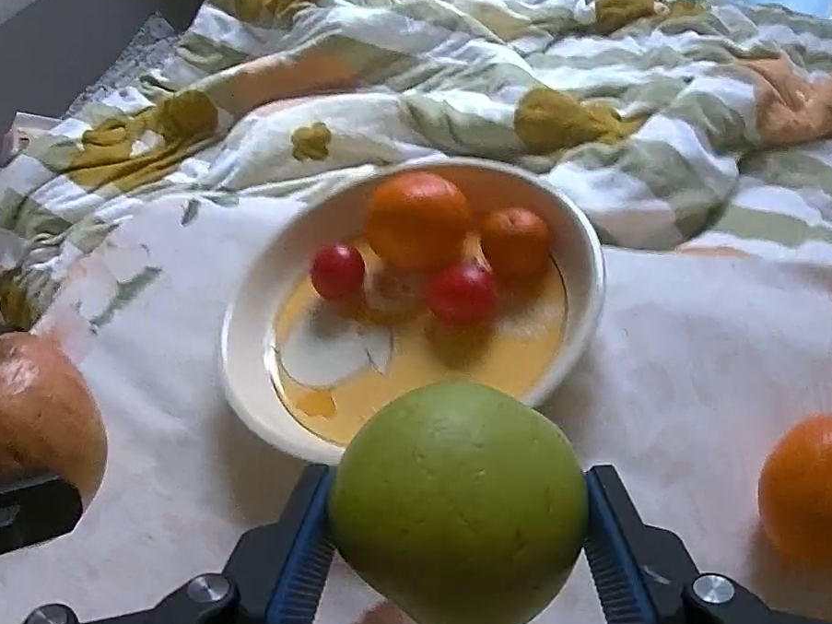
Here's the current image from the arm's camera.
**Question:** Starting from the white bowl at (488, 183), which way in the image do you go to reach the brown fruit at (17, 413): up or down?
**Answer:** Down.

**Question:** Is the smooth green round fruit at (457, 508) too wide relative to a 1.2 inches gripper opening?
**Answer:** Yes.

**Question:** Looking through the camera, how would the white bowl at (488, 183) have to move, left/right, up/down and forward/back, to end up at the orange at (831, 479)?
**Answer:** 4.4 inches right, then 5.5 inches down, then 6.4 inches back.

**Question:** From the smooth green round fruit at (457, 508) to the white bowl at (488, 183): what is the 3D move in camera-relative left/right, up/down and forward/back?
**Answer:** 0.7 inches right, then 4.6 inches up, then 9.1 inches forward.

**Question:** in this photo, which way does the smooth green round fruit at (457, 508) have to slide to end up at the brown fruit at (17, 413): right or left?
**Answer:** Left.

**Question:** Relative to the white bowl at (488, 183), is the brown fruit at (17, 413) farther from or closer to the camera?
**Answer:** Closer.

